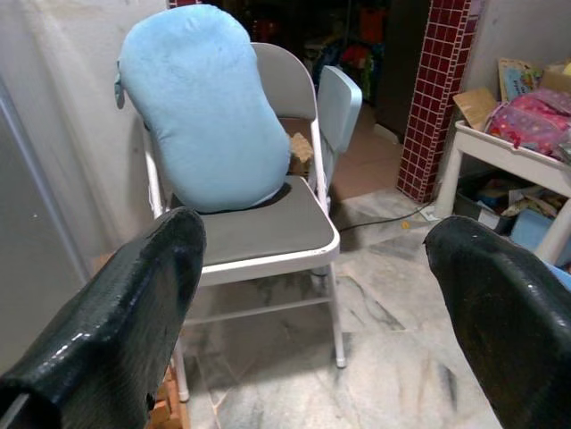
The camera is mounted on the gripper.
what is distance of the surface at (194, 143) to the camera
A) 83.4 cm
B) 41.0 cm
A
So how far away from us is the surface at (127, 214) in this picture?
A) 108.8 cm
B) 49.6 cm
A
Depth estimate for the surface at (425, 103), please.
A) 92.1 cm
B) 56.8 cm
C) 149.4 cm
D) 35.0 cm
C
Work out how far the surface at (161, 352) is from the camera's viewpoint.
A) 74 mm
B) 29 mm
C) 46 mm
A
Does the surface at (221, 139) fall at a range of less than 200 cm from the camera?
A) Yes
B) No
A
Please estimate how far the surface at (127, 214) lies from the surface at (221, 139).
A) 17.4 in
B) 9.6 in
A
